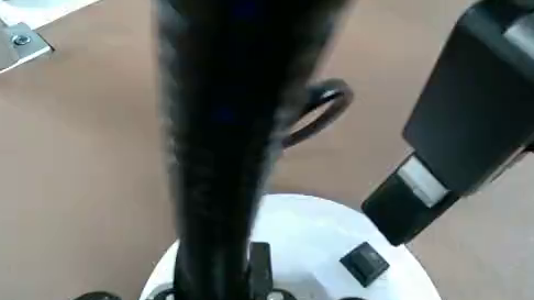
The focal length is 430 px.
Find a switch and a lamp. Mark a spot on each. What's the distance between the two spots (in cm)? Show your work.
Switch: pixel (364, 264), depth ≈ 19.9 cm
Lamp: pixel (296, 236), depth ≈ 20.8 cm
Gap in the image plane ≈ 3.3 cm
Depth gap = 20.8 − 19.9 = 0.9 cm
Distance = √(gap in the image plane² + depth gap²) = √(3.3² + 0.9²) = 3.4 cm
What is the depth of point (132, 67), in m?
0.293
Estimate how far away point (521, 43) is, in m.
0.088
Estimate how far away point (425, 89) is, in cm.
11.2
